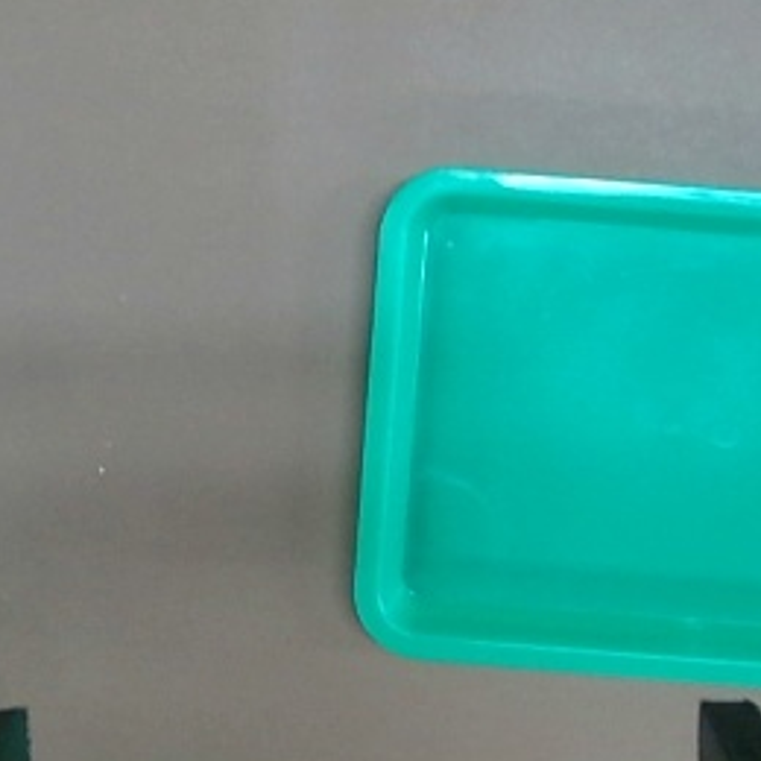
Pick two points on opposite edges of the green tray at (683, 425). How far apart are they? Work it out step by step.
Real size ≈ 26.4 cm
Opposite edges: (666, 679), (704, 188)
Apparent size = √((704 - 666)² + (679 - 188)²) = 492 px
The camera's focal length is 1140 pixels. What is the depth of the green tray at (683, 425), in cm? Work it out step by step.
Distance from the camera = focal length × real size / apparent size = 1140 × 26.4 / 492 = 61.2 cm
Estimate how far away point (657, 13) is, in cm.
60.0
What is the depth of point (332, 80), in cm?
60.8
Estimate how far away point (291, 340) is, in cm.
62.1
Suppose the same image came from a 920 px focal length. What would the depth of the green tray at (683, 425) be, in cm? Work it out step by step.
Distance from the camera = focal length × real size / apparent size = 920 × 26.4 / 492 = 49.4 cm
